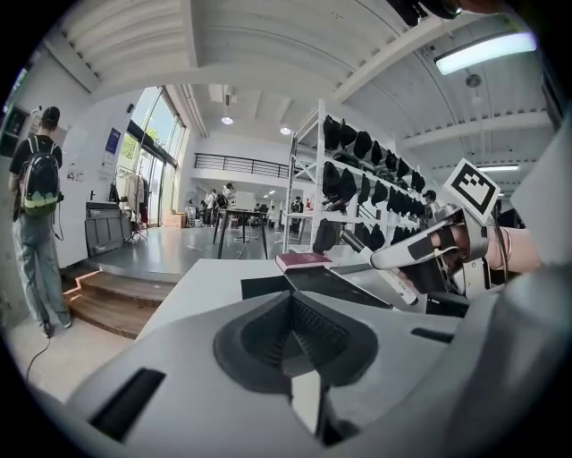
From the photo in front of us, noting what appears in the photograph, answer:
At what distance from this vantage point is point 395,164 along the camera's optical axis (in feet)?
3.83

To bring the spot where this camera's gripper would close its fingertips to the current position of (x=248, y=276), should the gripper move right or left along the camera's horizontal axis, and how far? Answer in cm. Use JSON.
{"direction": "left", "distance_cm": 15.4}

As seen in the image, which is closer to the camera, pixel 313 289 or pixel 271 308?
pixel 271 308

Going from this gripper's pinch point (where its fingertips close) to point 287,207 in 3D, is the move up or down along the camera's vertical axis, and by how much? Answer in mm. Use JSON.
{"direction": "up", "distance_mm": 266}

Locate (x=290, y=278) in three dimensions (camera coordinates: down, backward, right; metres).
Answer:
(0.134, -0.335, 0.005)

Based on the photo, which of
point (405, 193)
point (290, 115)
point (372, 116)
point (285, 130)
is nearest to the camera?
point (405, 193)

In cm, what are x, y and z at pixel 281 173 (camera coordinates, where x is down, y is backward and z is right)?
(-255.9, -628.7, -29.2)

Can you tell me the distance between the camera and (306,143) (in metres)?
1.41

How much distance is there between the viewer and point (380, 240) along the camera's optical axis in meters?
1.10

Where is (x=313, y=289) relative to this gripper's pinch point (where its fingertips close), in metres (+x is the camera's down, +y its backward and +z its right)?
(0.088, -0.176, 0.049)

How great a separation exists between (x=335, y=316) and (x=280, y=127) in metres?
7.45

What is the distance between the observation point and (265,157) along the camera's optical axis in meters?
5.98

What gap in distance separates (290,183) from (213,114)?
19.723ft

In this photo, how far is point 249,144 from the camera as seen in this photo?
569.1cm

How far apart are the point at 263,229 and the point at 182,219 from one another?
13.301ft

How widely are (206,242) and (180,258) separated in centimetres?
102.2

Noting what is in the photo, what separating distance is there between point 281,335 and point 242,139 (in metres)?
7.21

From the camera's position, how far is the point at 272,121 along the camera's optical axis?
5332 millimetres

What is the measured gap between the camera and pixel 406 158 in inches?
89.41

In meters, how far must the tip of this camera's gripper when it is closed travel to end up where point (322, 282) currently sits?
0.24

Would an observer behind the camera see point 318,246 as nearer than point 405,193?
Yes

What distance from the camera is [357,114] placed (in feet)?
5.36

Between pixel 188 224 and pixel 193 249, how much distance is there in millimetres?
3356

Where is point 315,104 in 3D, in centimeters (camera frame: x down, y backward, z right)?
(-472.1, -408.7, 104.0)

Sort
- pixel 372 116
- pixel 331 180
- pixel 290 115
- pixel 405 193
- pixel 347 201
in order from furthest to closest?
1. pixel 290 115
2. pixel 372 116
3. pixel 405 193
4. pixel 347 201
5. pixel 331 180

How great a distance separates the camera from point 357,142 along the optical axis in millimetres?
993
